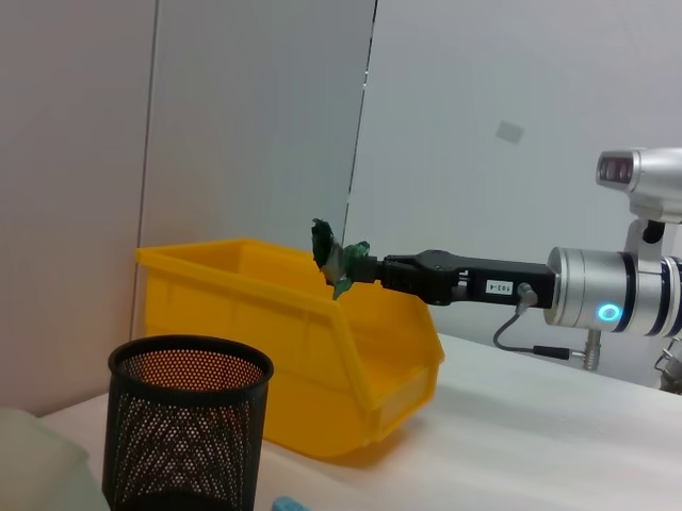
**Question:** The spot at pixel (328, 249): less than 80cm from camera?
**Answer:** yes

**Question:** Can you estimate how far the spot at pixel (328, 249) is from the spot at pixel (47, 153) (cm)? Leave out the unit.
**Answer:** 20.7

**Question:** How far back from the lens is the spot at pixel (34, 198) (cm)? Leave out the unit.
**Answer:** 44.3

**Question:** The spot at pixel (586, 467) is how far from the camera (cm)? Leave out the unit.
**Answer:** 51.4

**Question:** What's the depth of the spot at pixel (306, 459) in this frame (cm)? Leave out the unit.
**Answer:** 46.6

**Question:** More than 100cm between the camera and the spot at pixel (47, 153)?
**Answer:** no

